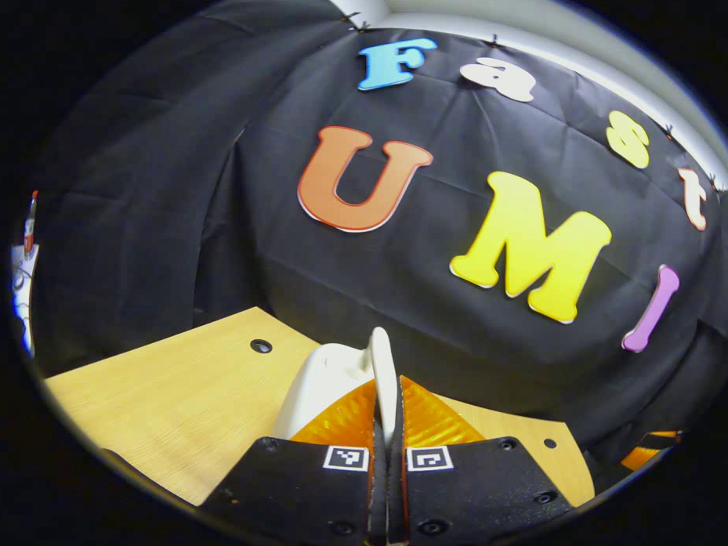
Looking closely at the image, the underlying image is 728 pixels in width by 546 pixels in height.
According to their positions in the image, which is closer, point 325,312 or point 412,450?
point 412,450

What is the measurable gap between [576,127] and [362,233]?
661mm

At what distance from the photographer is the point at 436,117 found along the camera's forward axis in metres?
0.472

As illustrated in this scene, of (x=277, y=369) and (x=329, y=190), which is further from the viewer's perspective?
(x=329, y=190)

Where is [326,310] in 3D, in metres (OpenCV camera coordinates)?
(-0.094, 0.104, 0.599)

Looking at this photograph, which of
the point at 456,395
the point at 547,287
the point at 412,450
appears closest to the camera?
the point at 412,450

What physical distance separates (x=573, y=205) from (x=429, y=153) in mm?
360

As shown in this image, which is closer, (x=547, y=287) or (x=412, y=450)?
(x=412, y=450)

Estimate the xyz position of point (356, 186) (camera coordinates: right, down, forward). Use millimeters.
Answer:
(-22, -226, 546)

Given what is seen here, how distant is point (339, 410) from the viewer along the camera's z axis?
100 millimetres

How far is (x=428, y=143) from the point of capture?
1.600ft

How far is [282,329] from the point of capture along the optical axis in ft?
2.050

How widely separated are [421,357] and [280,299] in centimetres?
39.8

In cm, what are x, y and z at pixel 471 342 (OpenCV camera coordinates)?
(23.7, 18.0, 50.0)

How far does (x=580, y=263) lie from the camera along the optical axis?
397 millimetres

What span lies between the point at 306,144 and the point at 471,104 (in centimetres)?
44.0

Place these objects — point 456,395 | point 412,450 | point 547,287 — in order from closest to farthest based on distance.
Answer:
1. point 412,450
2. point 547,287
3. point 456,395

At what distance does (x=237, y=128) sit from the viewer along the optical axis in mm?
555

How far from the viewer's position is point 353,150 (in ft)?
1.766

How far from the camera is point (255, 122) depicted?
0.562 metres

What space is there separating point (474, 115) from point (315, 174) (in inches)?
16.88

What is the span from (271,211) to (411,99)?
49.6 cm

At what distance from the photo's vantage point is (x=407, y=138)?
50.0cm
